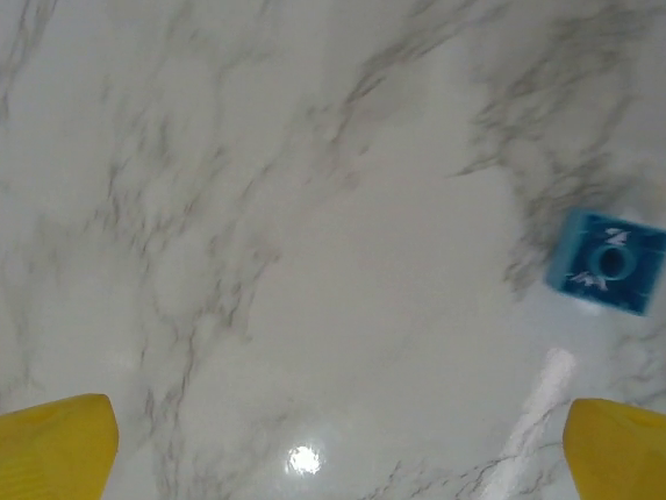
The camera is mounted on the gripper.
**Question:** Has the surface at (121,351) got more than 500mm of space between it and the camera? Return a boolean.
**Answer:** False

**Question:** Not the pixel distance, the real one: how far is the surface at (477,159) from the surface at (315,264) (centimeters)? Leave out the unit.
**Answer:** 8.2

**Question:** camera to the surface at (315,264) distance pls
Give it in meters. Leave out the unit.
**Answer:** 0.206

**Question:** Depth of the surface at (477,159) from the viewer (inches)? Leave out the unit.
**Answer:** 7.4

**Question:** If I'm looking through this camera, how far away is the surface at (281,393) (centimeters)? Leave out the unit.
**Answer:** 21.8

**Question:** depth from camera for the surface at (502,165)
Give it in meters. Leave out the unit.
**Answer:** 0.186

